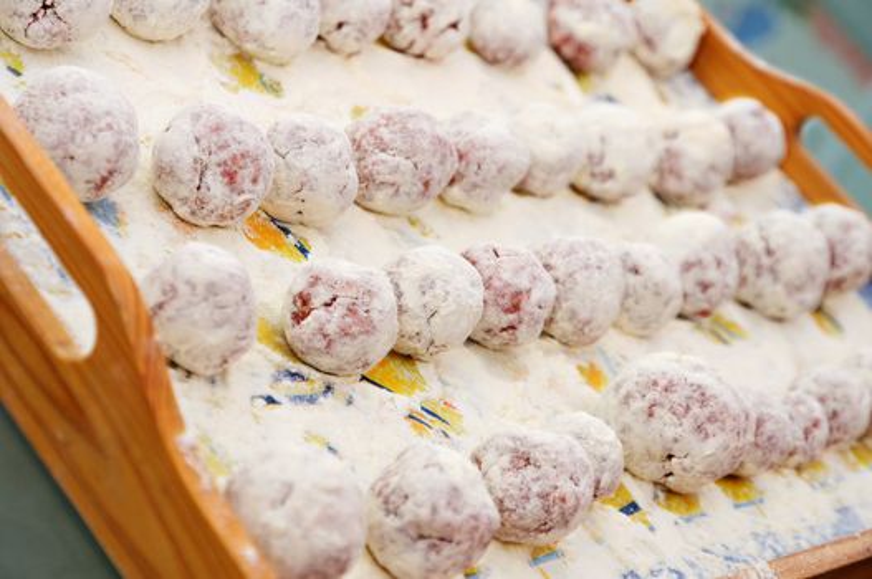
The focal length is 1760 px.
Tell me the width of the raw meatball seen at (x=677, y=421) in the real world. 4.4 centimetres
